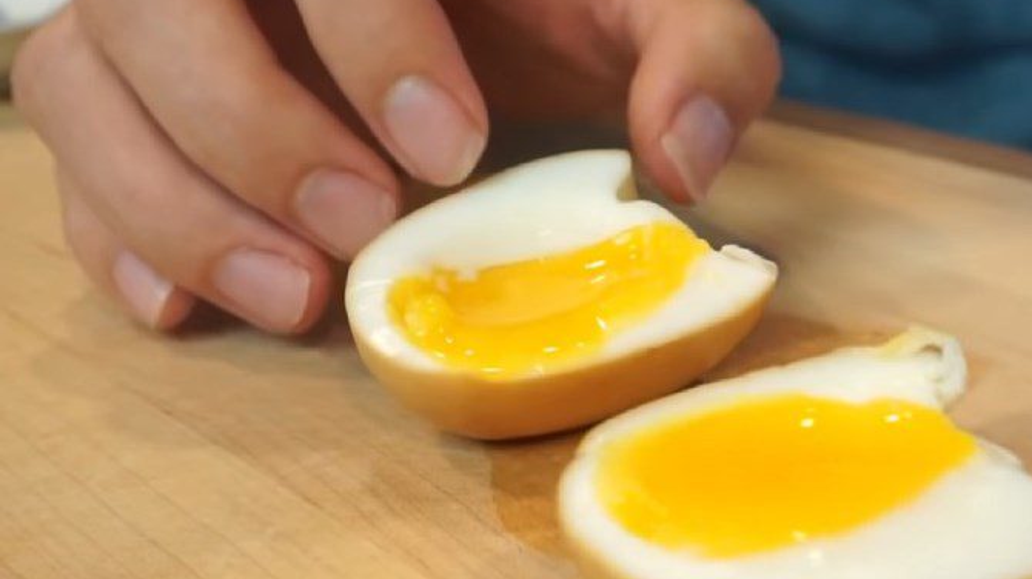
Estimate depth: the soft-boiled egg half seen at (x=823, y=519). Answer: 20.2 cm
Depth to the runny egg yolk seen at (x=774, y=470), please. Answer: 21.1 cm
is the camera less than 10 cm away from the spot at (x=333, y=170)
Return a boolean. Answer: false
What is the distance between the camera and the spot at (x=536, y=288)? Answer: 24.7 cm
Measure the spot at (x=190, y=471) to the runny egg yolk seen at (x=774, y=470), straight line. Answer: 6.5 cm
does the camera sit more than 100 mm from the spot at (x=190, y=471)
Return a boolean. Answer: true
